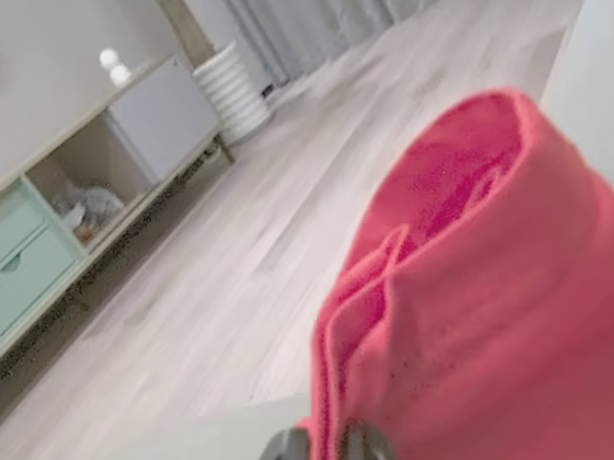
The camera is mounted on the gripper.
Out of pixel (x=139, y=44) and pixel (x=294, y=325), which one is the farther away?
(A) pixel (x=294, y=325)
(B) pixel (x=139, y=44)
B
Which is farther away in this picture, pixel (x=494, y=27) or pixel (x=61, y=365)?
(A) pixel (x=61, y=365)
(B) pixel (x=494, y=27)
B
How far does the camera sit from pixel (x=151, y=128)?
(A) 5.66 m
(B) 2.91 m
B
